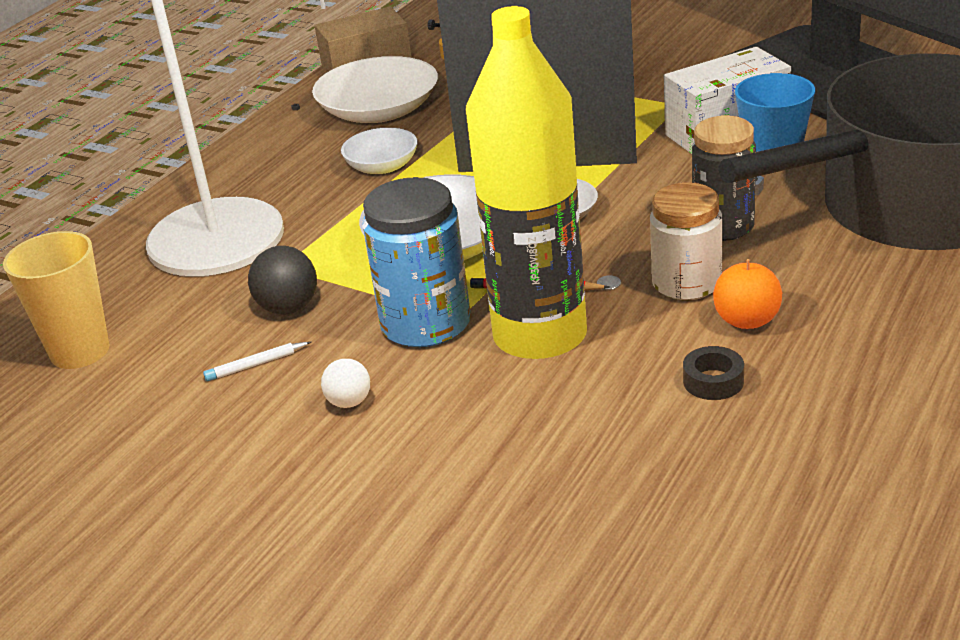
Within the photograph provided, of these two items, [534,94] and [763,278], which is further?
[763,278]

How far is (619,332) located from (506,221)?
0.17 meters

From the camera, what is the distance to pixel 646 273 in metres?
1.32

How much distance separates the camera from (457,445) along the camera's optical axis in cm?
113.1

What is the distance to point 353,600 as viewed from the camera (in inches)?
39.28

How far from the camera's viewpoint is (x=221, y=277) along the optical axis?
1.39 meters

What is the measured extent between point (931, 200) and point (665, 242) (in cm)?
25.9

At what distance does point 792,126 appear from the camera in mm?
1416

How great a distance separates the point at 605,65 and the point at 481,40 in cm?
13.4

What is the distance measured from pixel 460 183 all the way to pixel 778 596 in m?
0.63

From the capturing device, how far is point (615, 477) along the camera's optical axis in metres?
1.08

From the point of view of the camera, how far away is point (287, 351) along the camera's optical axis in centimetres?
125.7

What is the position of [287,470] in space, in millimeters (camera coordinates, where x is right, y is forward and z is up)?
(-161, 1127, -126)

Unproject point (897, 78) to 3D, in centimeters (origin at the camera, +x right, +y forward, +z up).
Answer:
(43.4, 140.4, 25.1)

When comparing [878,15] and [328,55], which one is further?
[328,55]

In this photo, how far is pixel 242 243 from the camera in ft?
4.64
